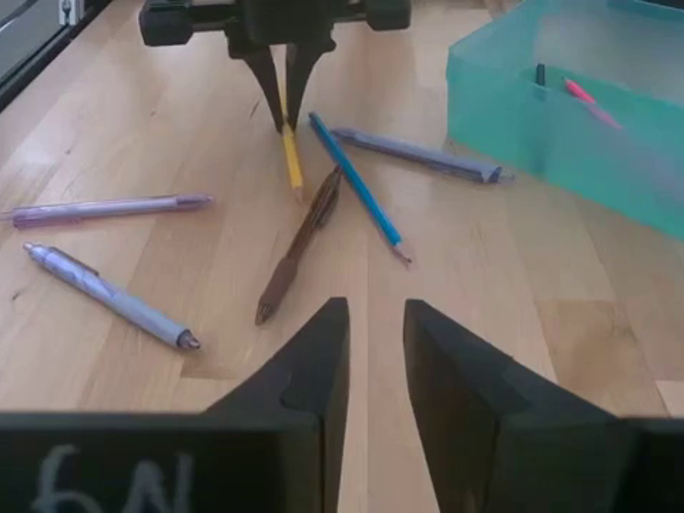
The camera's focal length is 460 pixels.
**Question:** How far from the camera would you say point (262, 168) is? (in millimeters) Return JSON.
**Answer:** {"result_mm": 347}

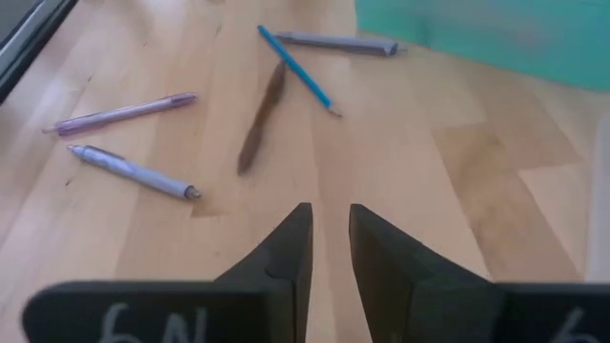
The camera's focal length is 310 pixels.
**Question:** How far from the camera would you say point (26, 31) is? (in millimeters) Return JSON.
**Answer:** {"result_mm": 417}

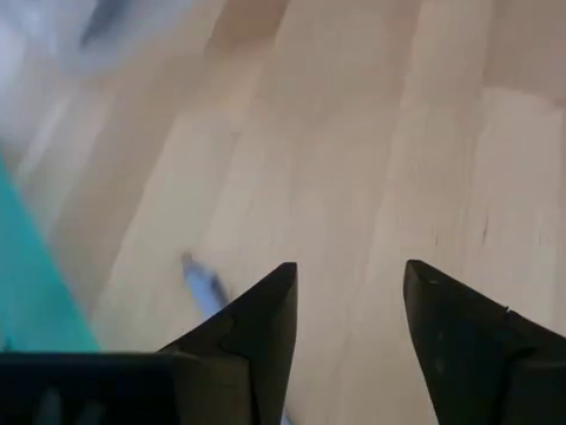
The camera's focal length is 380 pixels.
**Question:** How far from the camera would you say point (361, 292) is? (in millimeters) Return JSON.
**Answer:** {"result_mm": 196}

